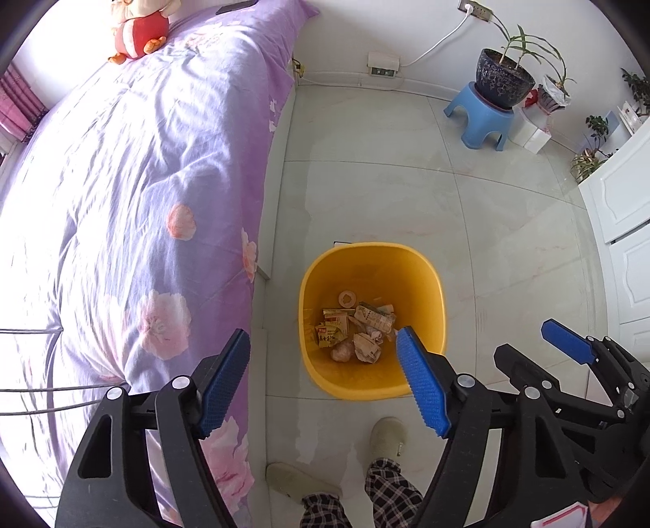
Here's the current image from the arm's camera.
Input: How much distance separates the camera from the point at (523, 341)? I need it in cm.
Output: 65.9 centimetres
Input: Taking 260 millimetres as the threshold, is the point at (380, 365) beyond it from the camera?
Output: yes
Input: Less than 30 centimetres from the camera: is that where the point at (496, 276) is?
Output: no
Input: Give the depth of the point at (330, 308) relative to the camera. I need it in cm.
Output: 54.9 centimetres
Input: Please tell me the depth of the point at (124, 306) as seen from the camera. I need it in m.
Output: 0.226 metres
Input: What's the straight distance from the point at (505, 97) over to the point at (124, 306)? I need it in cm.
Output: 124.7 centimetres
